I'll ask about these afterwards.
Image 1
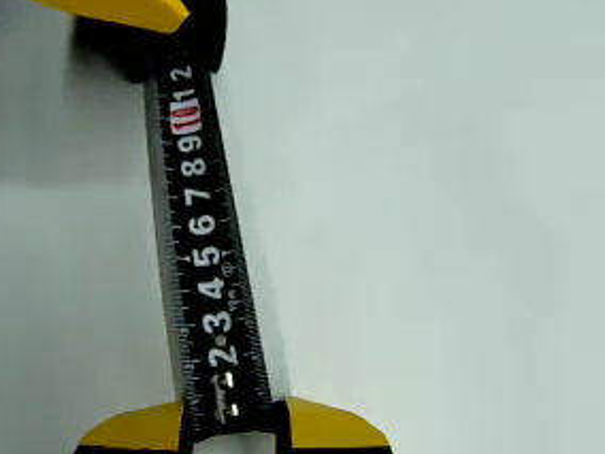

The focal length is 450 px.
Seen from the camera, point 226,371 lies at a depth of 112 mm.
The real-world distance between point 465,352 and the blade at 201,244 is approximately 97 mm.
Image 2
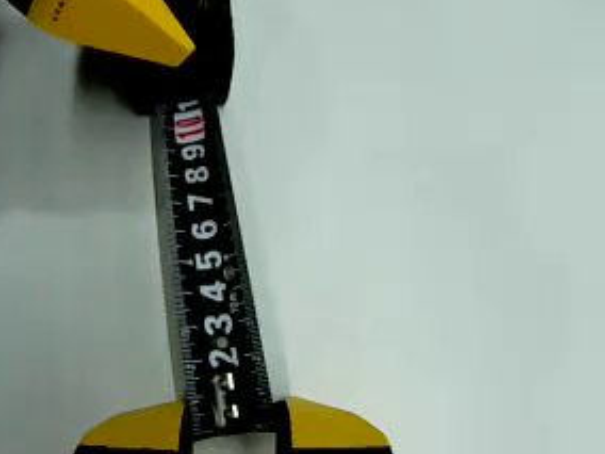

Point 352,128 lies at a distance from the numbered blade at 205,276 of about 90 mm.
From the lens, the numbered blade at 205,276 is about 120 mm away.
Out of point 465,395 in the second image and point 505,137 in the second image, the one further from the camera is point 505,137 in the second image.
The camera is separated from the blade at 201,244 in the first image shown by 122 mm.
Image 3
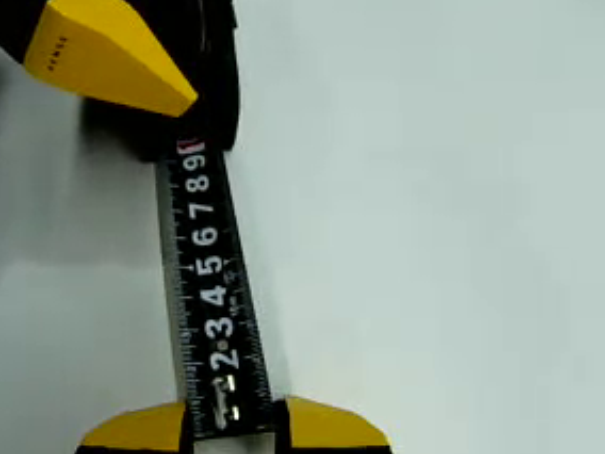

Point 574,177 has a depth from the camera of 176 mm.
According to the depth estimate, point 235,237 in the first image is 125 mm from the camera.
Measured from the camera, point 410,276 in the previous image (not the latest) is 155 mm away.
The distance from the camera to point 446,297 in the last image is 153 mm.
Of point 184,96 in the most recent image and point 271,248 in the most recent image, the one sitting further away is point 271,248 in the most recent image.
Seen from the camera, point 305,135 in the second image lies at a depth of 173 mm.
